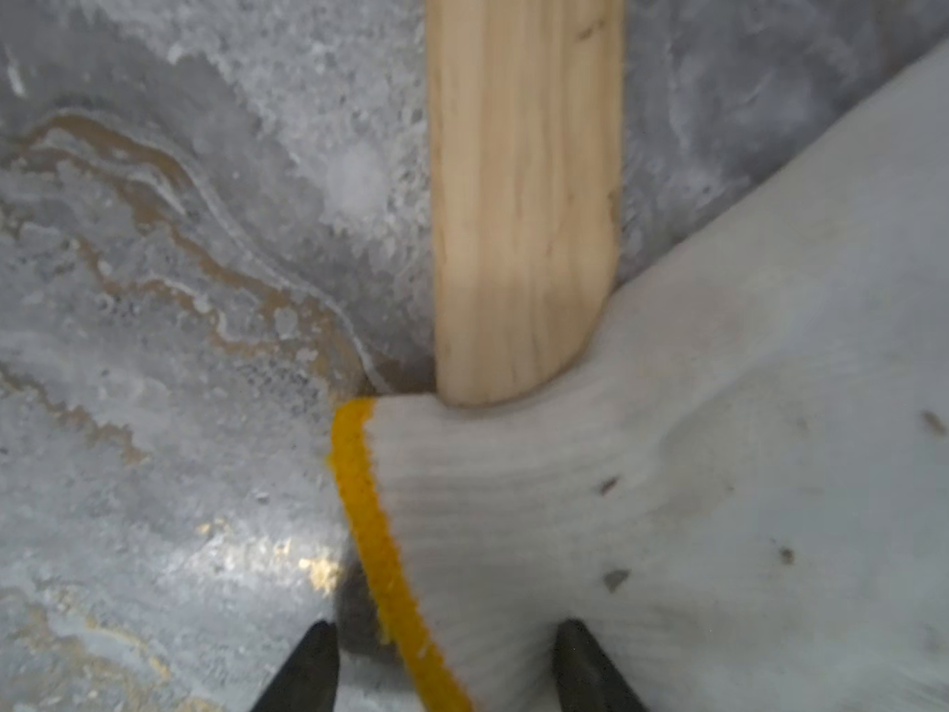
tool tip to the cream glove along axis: 0.3 inches
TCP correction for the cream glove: right by 2.6 inches, then up by 1.4 inches
